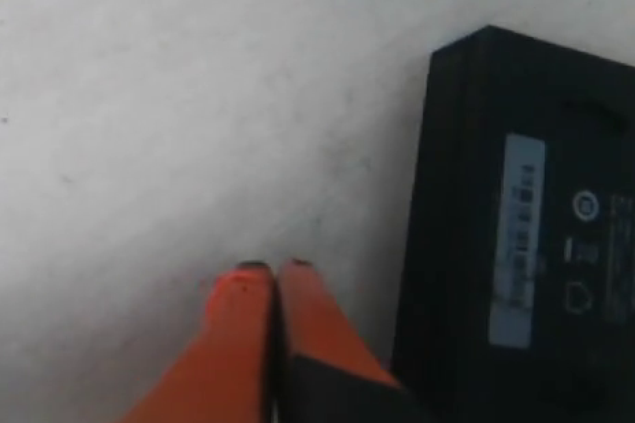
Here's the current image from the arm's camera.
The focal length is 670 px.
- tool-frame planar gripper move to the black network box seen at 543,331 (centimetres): 4.9 to the right; 0.7 down
